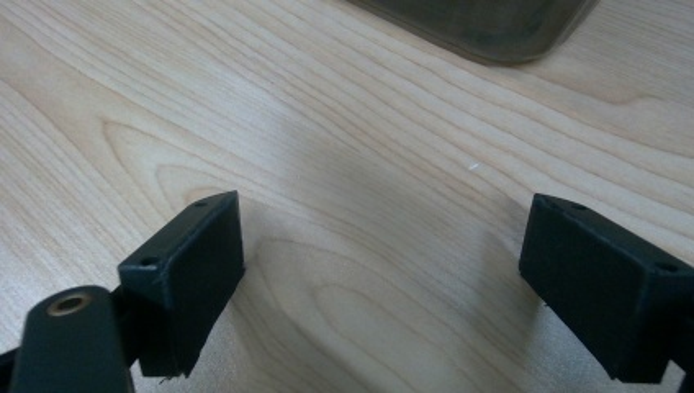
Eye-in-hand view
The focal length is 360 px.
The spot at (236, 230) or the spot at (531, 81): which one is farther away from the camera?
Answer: I think the spot at (531, 81).
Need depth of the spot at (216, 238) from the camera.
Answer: Depth: 3.0 in.
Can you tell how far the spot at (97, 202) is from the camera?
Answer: 4.4 in or so.
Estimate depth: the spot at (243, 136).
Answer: I'd say 4.8 in.
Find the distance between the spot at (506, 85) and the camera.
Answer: Looks like 5.2 in.
